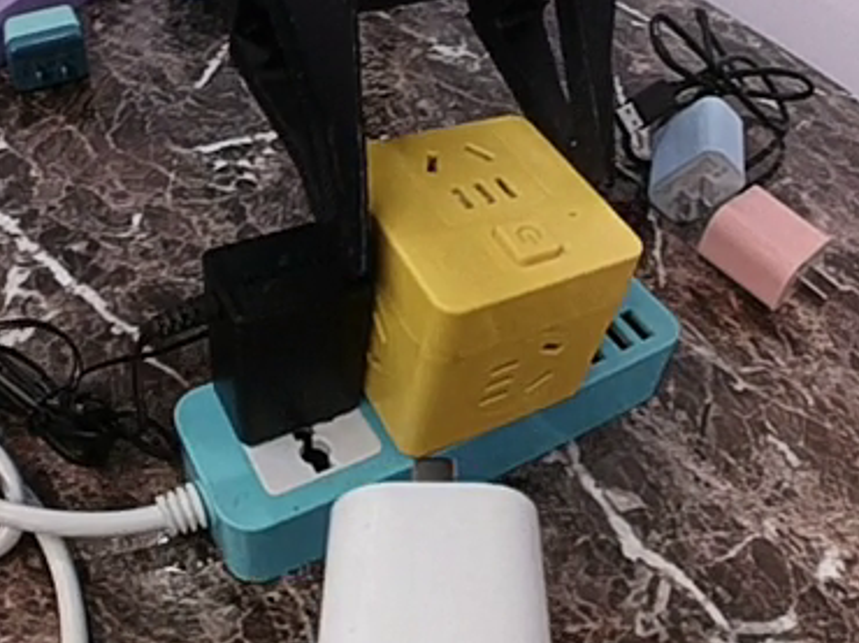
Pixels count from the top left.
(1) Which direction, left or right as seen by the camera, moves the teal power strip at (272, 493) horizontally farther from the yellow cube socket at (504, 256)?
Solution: left
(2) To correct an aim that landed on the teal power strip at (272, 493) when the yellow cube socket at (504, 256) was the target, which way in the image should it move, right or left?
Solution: right
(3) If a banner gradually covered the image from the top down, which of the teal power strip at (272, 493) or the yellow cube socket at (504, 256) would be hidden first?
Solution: the yellow cube socket
